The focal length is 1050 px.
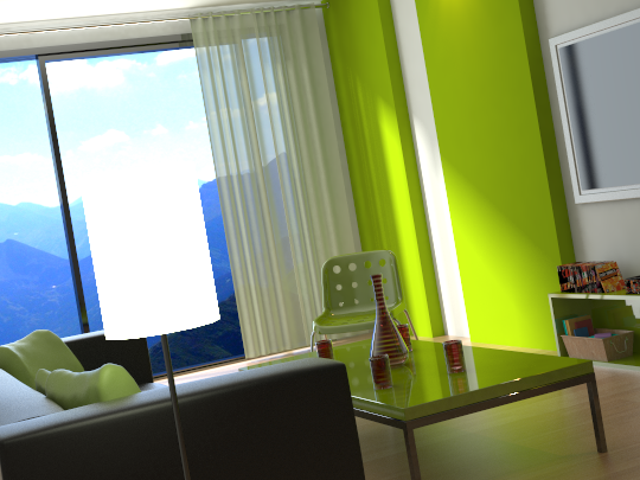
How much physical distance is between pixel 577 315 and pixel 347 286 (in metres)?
1.30

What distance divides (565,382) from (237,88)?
4471mm

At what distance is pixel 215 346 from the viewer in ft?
45.4

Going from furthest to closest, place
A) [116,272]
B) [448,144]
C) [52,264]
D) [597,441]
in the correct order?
[52,264]
[448,144]
[597,441]
[116,272]

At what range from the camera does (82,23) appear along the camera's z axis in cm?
745

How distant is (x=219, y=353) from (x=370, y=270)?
26.2 ft

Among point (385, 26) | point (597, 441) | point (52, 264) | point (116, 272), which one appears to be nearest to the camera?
point (116, 272)

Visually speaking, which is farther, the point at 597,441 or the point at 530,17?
the point at 530,17

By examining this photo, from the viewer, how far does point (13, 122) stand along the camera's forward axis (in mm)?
13252

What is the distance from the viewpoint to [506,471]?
12.9ft

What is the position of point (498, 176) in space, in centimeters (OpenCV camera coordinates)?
(108, -39, 644)

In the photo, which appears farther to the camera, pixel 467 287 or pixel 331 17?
pixel 331 17

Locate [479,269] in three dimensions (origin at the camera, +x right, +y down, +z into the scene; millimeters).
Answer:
(1023, 189, 6812)

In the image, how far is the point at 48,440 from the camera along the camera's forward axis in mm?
2723

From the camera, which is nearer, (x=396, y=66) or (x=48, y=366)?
(x=48, y=366)

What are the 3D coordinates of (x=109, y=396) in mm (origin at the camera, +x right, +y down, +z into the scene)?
(-613, 456, 3054)

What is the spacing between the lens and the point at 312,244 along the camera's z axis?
7969mm

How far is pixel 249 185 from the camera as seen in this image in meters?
7.78

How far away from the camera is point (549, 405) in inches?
191

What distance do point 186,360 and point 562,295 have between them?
869 centimetres

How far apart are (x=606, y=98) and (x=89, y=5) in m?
3.45

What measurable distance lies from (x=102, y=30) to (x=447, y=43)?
2528 mm

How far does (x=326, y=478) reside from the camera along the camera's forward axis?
9.96ft
